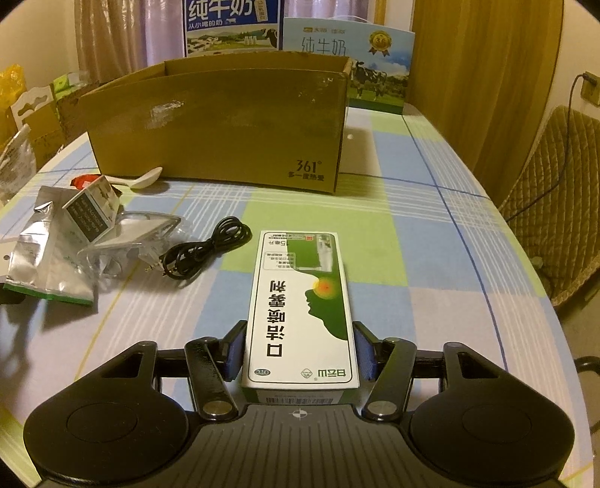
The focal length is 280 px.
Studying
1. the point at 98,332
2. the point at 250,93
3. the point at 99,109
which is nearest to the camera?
the point at 98,332

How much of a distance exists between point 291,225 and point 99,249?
16.8 cm

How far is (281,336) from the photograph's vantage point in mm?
123

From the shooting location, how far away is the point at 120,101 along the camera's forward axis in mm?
239

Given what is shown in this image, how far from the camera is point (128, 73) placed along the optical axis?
4.002 ft

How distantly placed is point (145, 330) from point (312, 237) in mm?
131

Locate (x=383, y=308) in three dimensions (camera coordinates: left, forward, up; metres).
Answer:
(-0.062, 0.193, -0.035)

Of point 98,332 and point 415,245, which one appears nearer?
point 98,332

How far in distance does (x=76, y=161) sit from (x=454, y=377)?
588mm

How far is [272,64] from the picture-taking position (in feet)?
1.207

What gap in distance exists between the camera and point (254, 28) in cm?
43.5

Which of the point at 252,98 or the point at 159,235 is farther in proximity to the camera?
the point at 252,98

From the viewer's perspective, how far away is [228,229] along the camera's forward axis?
24.0 cm

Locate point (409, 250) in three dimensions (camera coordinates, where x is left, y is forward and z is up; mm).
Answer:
(-100, 239, 8)

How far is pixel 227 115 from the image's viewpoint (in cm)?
24.4

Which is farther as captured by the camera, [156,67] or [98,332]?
[156,67]

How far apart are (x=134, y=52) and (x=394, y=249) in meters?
1.801

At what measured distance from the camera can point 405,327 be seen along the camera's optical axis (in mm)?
181

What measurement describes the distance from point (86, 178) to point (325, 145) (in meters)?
0.290

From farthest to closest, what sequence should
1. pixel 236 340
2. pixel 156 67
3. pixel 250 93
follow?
pixel 156 67 → pixel 250 93 → pixel 236 340

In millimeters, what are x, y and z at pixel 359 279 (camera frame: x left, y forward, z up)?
(-48, 213, -15)

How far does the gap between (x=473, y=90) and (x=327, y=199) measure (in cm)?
67.2

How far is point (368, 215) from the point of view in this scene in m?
0.273
